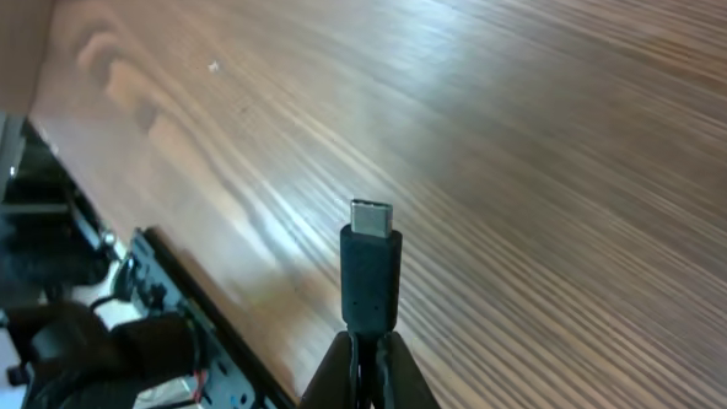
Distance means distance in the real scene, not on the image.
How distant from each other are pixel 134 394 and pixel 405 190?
0.262 metres

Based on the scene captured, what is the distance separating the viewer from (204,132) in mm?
411

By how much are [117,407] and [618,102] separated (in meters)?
0.395

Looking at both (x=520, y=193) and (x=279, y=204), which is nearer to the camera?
(x=520, y=193)

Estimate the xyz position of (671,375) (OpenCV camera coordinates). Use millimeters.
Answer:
(162, 90, 205)

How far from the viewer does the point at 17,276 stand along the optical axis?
177.0 cm

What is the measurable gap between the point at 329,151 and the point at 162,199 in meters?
0.240

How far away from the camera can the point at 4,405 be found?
23.8 cm

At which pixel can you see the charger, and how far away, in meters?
[371, 279], 0.085 meters

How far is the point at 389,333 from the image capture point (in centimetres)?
8.8

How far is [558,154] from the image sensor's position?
0.768ft

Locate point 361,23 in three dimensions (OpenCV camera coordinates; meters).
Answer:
(-0.001, -0.140, 0.309)

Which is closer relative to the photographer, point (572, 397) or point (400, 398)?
point (400, 398)

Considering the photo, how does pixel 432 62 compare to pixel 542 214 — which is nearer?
pixel 542 214

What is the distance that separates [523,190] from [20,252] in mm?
2324

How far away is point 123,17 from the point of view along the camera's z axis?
49.7cm

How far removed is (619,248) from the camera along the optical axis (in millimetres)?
218

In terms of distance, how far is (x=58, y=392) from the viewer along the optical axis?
0.259 m
